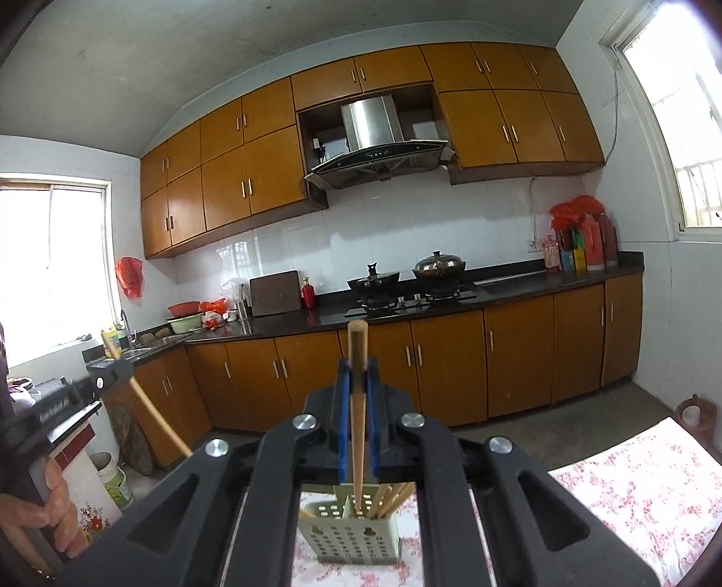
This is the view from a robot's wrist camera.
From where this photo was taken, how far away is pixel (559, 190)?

about 1.593 metres

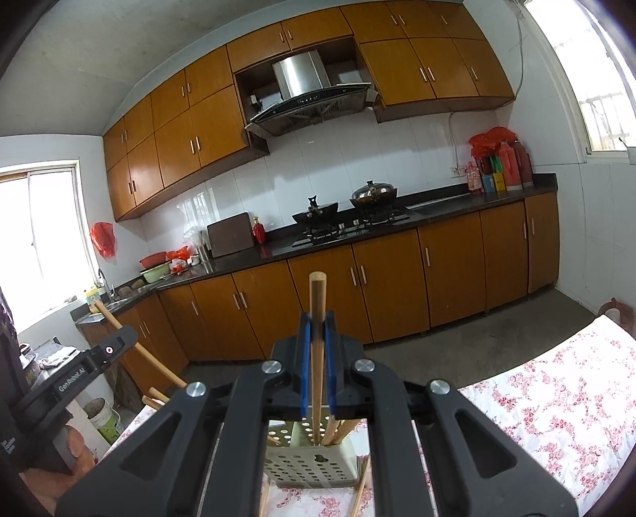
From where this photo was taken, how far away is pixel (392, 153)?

about 1.634 metres

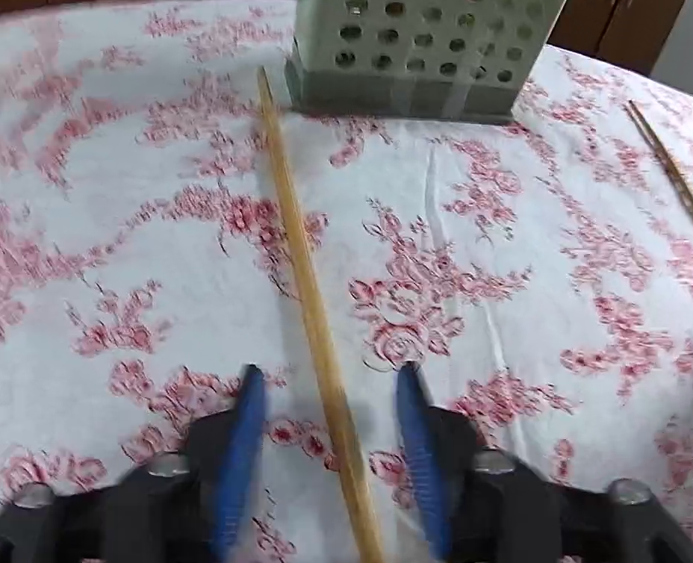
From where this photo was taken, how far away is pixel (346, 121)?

about 0.210 metres

